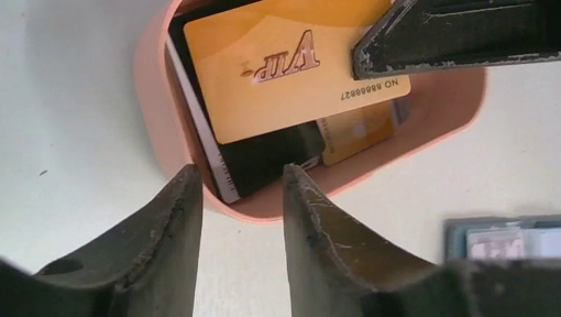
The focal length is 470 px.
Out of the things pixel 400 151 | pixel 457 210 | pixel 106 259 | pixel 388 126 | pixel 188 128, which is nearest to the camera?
pixel 106 259

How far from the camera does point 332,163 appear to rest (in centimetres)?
24.5

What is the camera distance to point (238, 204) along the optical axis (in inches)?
8.13

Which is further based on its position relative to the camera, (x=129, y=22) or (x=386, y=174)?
(x=386, y=174)

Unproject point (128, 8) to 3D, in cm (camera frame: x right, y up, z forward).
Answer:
(-6.6, 6.5, 19.6)

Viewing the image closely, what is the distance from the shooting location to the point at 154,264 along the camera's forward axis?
0.252 feet

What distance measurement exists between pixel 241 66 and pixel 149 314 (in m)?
0.136

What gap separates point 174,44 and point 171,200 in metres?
0.105

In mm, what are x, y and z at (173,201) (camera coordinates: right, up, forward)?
(-25, -10, 109)

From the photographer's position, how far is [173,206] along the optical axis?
105 millimetres

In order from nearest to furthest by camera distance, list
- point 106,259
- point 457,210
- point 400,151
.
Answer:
1. point 106,259
2. point 400,151
3. point 457,210

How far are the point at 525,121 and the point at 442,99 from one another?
12.9 cm

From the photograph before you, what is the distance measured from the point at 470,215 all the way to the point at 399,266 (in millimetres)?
276

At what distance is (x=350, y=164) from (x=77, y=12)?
0.471 ft

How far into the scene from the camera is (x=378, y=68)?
0.633ft

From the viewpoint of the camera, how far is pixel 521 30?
18.7 centimetres

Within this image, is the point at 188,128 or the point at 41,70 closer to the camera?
the point at 41,70

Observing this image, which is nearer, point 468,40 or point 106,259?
point 106,259

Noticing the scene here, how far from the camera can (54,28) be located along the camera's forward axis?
0.589 feet

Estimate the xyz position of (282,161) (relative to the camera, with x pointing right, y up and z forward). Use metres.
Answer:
(0.000, -0.001, 0.225)

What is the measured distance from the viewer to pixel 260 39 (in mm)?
192

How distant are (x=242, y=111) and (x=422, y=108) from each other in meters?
0.130

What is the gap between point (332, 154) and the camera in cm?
24.5
